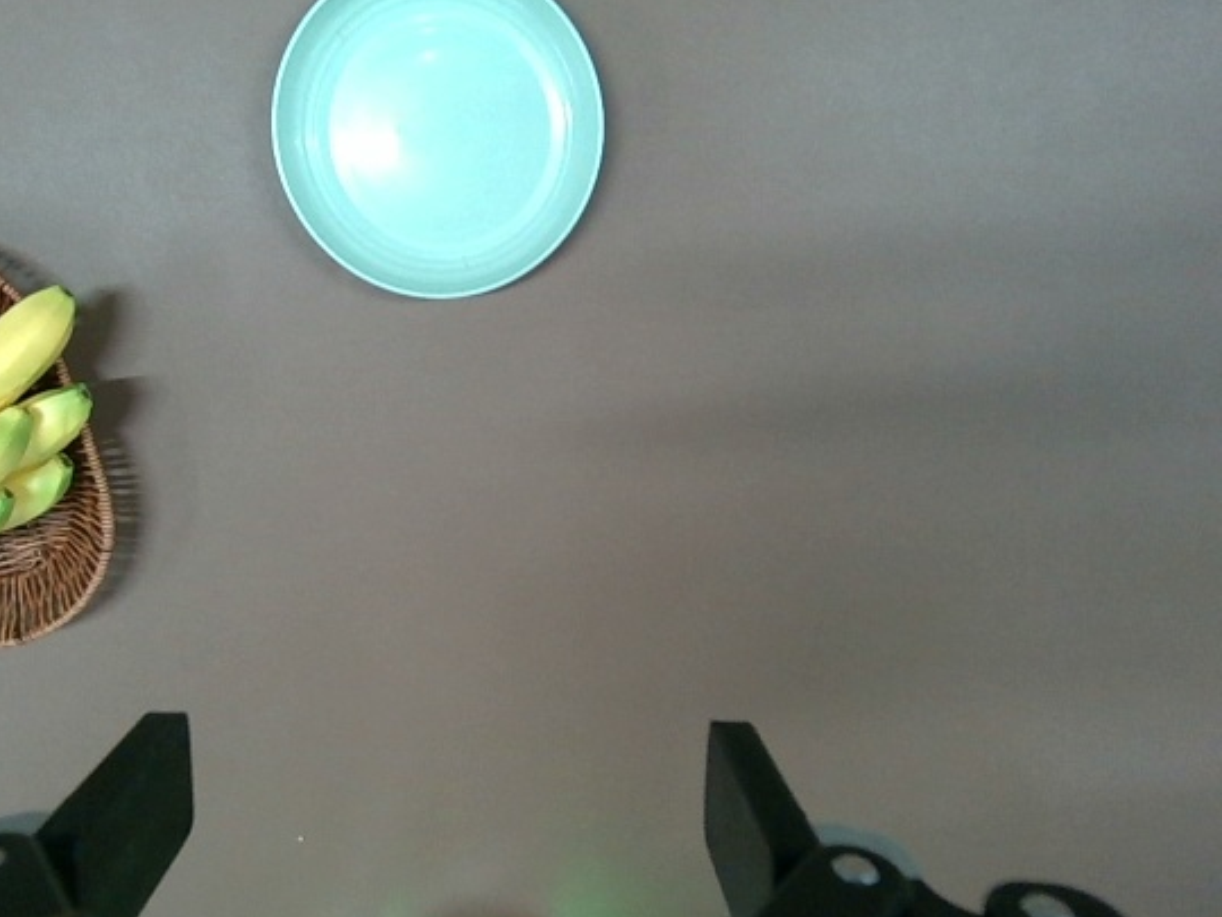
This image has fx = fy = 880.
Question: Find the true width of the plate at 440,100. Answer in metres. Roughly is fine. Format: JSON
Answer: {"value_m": 0.20}

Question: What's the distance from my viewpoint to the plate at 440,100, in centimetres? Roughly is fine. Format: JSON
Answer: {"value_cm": 54}

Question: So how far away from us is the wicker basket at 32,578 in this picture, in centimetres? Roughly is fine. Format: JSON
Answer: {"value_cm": 61}

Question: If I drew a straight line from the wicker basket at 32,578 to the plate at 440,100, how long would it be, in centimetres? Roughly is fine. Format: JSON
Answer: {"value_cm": 43}

